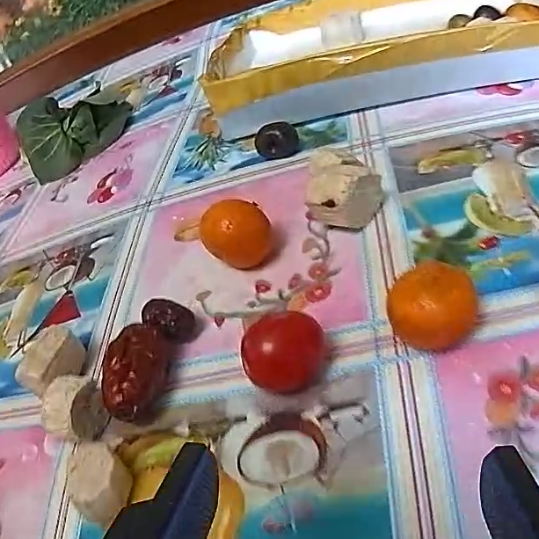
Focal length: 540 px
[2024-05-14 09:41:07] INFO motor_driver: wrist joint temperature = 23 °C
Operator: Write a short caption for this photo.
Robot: Assorted fruit on a colorful tablecloth
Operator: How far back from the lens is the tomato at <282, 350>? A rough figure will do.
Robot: 19 centimeters
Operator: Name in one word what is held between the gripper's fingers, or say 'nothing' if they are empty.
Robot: Nothing
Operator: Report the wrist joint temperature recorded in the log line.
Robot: 23 °C
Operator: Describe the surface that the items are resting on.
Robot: They are on a colorful tablecloth printed with a tropical pattern in pink and blue squares.
